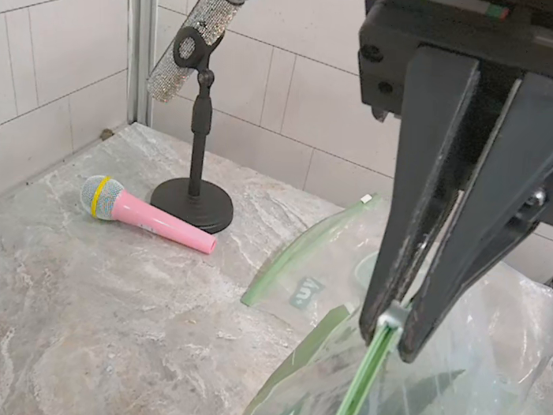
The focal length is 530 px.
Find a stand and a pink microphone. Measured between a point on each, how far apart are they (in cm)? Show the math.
Stand: at (199, 42), depth ~ 59.6 cm
Pink microphone: at (145, 218), depth ~ 65.7 cm
Gap in the image plane ~ 19.6 cm
Depth gap = 65.7 - 59.6 = 6.1 cm
Straight-line distance = sqrt(gap in the image plane**2 + depth gap**2) = sqrt(19.6**2 + 6.1**2) = 20.5 cm
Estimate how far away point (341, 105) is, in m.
0.81
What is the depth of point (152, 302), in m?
0.59
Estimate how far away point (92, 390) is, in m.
0.49
